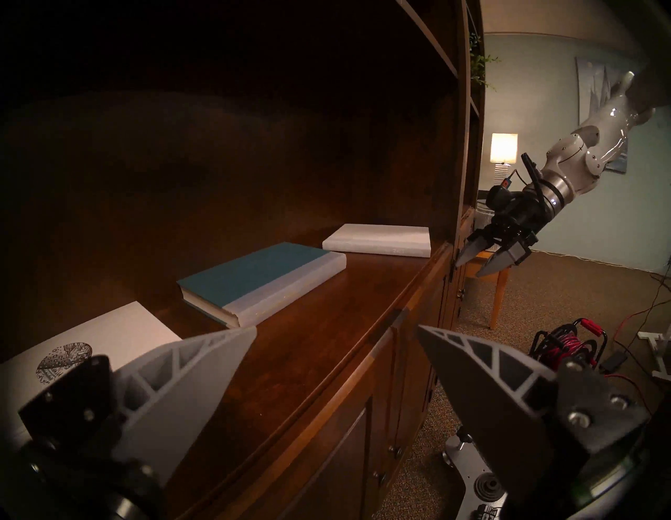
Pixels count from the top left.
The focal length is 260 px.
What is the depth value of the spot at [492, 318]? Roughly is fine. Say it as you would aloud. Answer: one thousand four hundred fifty-six millimetres
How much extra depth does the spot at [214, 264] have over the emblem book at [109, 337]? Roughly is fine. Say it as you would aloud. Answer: one hundred eighty-three millimetres
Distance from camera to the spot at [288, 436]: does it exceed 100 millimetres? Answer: yes
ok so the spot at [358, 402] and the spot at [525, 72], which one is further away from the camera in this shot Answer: the spot at [525, 72]
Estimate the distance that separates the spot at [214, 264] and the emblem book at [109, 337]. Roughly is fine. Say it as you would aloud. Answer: two hundred five millimetres
